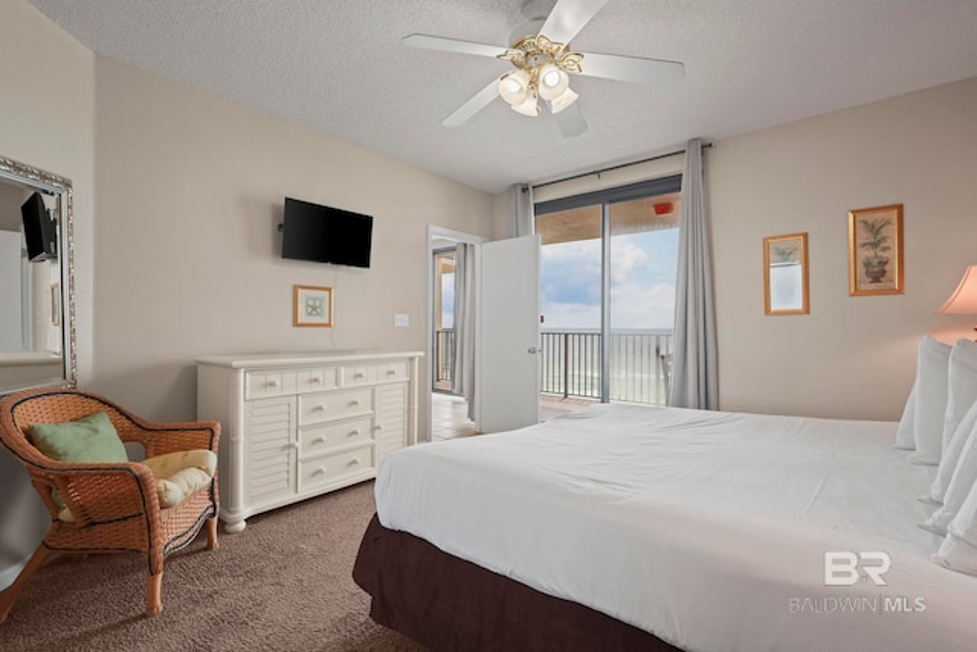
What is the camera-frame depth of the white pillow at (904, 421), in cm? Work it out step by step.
Opposite edges: (914, 383), (913, 449)
True size parallel to the image plane ~ 26.6 cm
Size in the image = sqrt((914 - 913)**2 + (449 - 383)**2) = 66 px
Focal length ~ 450 px
Distance = focal length * true size / size in the image = 450 * 26.6 / 66 = 181.4 cm
